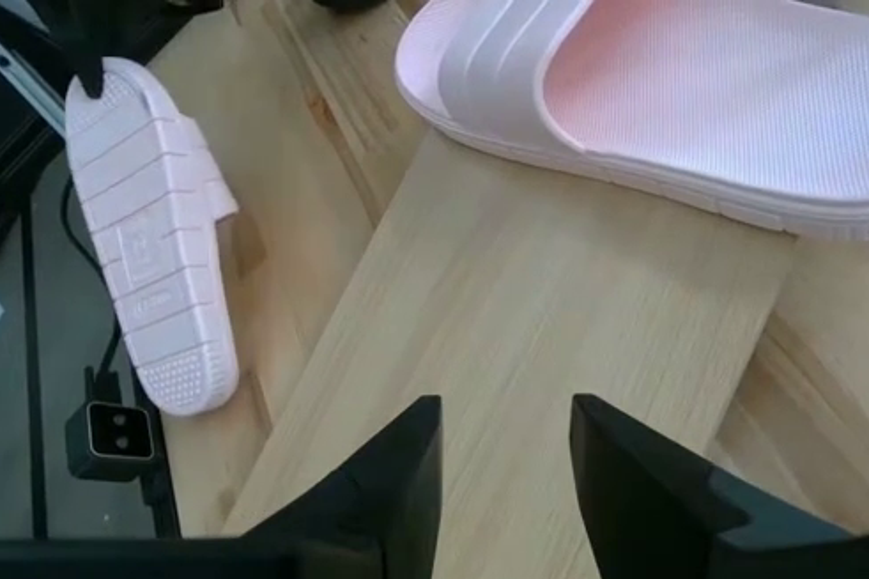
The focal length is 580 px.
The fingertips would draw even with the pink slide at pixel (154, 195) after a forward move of 27.9 cm.
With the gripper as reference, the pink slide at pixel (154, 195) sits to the left.
